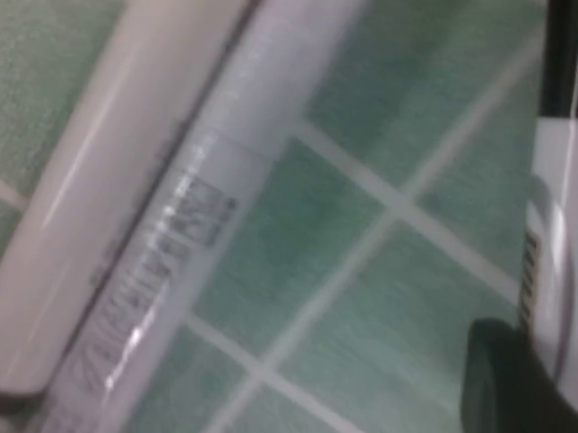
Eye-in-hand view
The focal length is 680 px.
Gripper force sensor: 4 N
Input: Along the viewing direction, how far away is pixel (517, 236)? Answer in a sentence.
Output: The picture puts pixel (517, 236) at a depth of 14.0 cm.
Input: What's the depth to pixel (384, 107)? Answer in a sentence.
Output: The z-distance from the camera to pixel (384, 107) is 13.4 cm.
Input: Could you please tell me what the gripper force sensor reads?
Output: The gripper force sensor reads 4 N.
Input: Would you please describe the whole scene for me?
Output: Two pale, tube-shaped objects lie side by side on the left, on a surface crossed by a grid of light lines. On the right is another slim object, white with a black section, and a dark shape is at the lower right edge. The picture is rather blurry.
Input: So is pixel (147, 291) further from the camera than 20 cm, would you say?
Output: no
Input: Am I right that the pen barrel seen at (572, 269) is closer to the camera than pixel (516, 48), or not?
Output: yes
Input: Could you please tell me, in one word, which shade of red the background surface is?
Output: Green
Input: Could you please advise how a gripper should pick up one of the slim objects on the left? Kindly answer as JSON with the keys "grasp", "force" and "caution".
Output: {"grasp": "close the jaws across the narrow width, near the middle", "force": "gentle but firm", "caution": "it may roll, and its neighbour is very close"}
